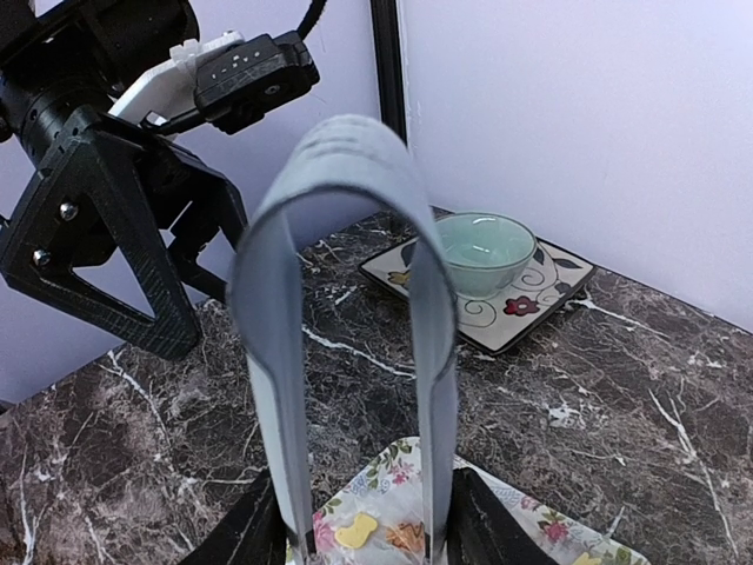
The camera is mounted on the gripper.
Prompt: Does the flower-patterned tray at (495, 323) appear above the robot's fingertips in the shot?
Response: Yes.

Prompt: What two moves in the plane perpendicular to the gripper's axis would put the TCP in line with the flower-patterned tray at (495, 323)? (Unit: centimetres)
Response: Right by 12.6 centimetres and down by 11.2 centimetres.

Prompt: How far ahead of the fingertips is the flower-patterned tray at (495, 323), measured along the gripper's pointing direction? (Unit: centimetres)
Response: About 26.5 centimetres.

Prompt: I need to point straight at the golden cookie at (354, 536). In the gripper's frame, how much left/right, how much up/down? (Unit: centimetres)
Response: Left by 0.8 centimetres and down by 15.7 centimetres.

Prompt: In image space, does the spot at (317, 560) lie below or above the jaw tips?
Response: Below.

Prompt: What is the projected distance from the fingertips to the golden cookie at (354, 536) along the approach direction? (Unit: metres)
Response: About 0.071 metres.

